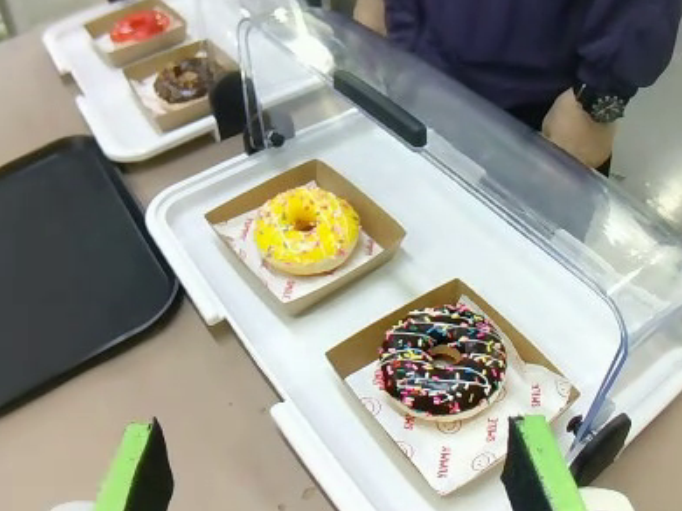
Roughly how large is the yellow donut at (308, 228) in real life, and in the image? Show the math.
Actual span ≈ 9.3 cm
Edges: (254, 231), (359, 231)
Span in the image = 359 - 254 = 105 px
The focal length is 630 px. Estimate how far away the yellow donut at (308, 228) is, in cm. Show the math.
Depth = focal length * actual span / span in the image = 630 * 9.3 / 105 = 55.8 cm
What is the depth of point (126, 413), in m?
0.462
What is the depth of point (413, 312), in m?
0.484
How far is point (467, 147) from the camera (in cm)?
38.7
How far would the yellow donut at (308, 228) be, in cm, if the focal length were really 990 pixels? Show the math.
Depth = focal length * actual span / span in the image = 990 * 9.3 / 105 = 87.7 cm
